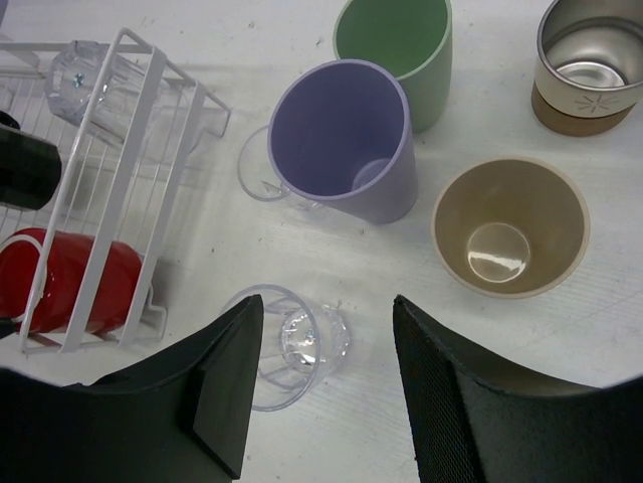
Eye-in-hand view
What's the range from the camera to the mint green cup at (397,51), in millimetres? 314 mm
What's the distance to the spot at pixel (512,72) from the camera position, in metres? 0.321 m
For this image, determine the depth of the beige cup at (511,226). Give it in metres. 0.301 m
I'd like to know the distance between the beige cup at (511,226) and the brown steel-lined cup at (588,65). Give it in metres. 0.135 m
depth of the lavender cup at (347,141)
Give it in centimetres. 30.7 cm
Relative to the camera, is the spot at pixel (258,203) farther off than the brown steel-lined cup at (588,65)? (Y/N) Y
